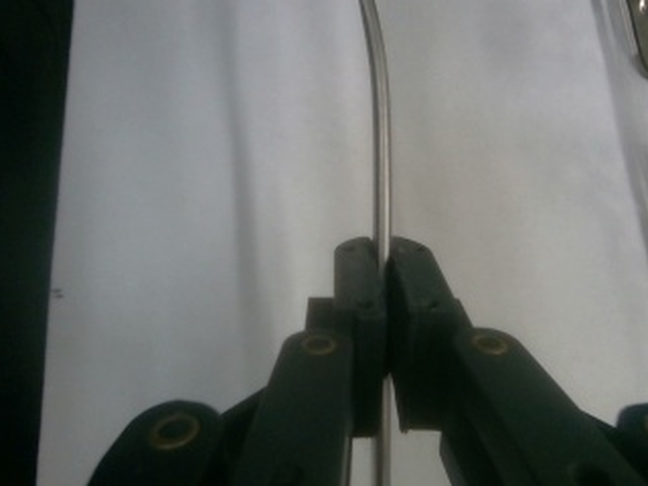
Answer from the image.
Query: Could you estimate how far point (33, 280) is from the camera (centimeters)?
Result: 12.8cm
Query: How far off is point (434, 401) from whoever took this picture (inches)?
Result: 3.0in
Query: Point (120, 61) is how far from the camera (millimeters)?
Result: 148mm
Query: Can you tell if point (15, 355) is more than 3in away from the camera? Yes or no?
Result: yes
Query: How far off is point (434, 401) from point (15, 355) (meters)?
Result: 0.115m
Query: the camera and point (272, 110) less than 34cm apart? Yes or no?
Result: yes
